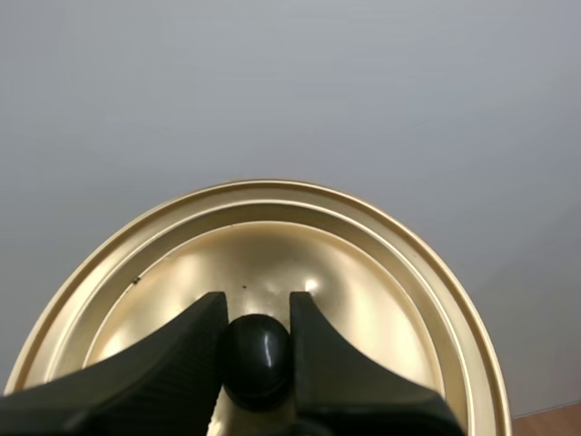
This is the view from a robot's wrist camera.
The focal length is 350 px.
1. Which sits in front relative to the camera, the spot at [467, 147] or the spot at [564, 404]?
The spot at [467, 147] is closer to the camera.
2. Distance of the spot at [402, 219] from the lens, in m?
Roughly 0.427 m from the viewpoint.
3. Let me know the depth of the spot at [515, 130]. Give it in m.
0.412 m from the camera.
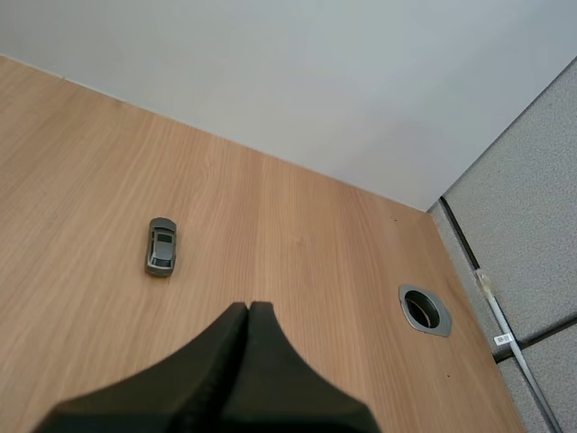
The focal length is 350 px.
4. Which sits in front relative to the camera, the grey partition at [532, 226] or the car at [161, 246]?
The car is closer to the camera.
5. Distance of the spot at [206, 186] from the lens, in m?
Roughly 0.443 m from the viewpoint.
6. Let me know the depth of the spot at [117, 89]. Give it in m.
0.472 m from the camera.
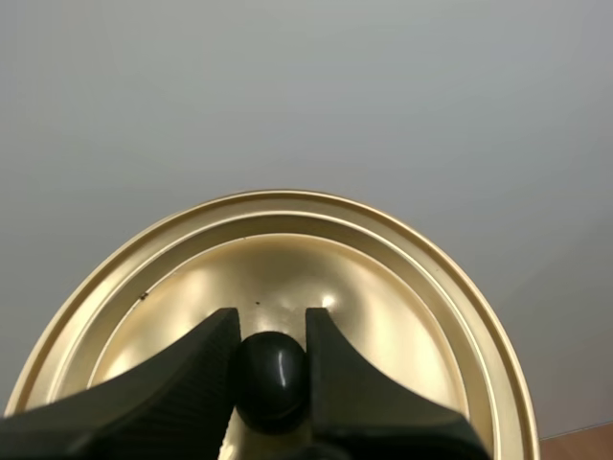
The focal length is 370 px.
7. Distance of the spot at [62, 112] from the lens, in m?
Roughly 0.322 m from the viewpoint.
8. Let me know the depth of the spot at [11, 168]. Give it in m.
0.334 m from the camera.
